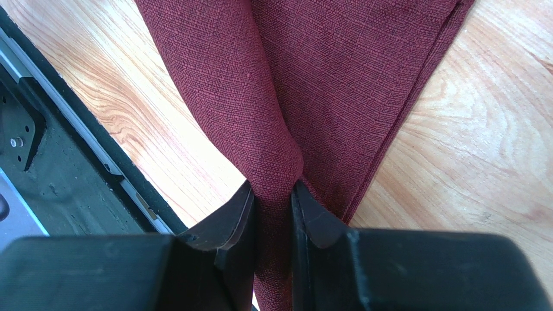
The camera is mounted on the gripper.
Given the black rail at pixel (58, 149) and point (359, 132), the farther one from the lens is the black rail at pixel (58, 149).
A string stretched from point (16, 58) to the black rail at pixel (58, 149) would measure ten centimetres.
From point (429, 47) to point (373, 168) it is six centimetres.
